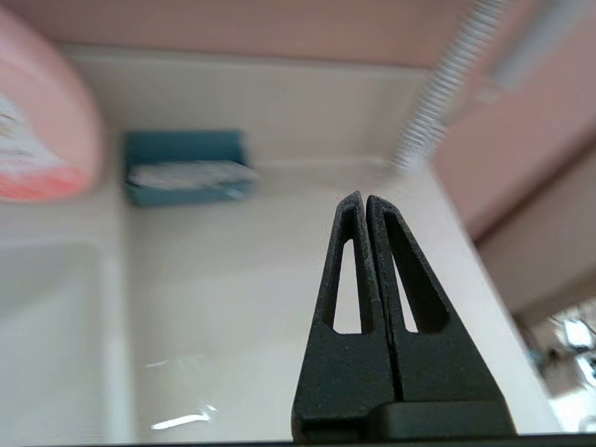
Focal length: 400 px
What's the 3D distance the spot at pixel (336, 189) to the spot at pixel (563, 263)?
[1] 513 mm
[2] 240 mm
[1]
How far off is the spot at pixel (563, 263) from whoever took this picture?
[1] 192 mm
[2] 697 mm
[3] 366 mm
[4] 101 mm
[2]
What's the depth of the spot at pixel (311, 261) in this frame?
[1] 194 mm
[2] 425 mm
[2]
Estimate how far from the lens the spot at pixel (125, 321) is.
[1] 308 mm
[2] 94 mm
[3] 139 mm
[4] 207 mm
[1]
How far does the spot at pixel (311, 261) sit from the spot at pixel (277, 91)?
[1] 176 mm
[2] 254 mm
[1]
